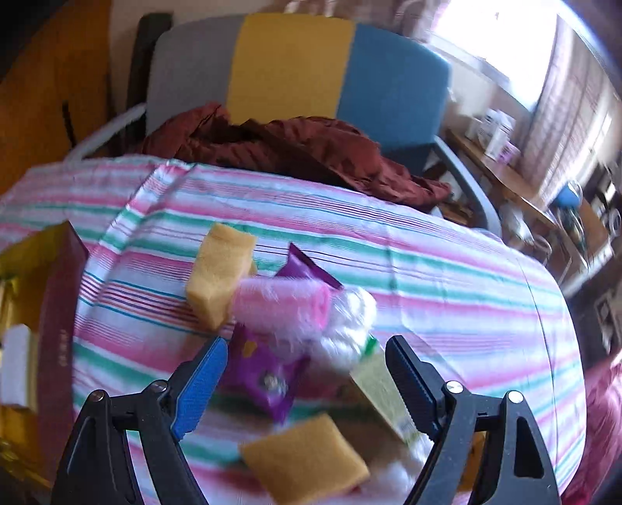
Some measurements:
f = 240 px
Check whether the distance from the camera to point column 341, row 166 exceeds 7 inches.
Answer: yes
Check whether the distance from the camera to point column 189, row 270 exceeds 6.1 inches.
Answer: yes
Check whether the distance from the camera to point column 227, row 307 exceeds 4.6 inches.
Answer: yes
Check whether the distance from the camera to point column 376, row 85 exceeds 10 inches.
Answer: yes
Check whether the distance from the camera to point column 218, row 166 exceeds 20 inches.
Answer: no
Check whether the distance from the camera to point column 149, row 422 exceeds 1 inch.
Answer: yes
